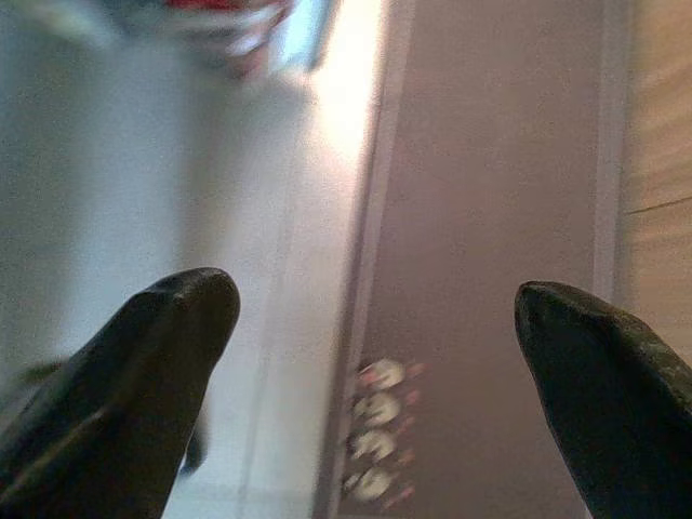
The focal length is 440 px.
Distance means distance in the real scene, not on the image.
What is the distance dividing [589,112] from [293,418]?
756mm

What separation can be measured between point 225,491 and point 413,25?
0.789 m

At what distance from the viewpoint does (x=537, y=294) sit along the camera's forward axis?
9.1cm

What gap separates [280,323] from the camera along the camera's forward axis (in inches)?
25.40

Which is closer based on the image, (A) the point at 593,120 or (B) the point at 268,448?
(B) the point at 268,448

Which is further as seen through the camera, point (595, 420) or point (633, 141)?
point (633, 141)

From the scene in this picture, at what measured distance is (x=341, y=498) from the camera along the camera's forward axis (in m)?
0.630

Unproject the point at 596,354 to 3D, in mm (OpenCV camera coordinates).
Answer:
(41, 16, 72)

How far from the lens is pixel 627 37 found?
0.841 m

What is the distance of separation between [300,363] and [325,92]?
0.426 metres

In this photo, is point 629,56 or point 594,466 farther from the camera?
point 629,56

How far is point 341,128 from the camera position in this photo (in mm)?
699

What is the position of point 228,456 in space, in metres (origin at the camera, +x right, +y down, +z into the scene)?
(-0.163, 0.280, 0.610)

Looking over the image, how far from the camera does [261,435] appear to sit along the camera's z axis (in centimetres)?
61.9

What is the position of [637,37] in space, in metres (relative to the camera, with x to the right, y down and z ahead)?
(0.550, -0.412, 0.820)

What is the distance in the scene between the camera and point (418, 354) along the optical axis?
673 mm

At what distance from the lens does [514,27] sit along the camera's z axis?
80.0cm

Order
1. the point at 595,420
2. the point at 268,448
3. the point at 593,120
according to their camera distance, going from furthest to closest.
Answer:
the point at 593,120, the point at 268,448, the point at 595,420

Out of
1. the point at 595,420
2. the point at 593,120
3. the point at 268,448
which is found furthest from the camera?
the point at 593,120

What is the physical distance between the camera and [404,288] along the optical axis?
68.3 cm

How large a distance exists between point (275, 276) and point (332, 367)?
160 mm

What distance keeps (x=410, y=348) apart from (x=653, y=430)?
24.57 inches

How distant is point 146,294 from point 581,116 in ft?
3.004
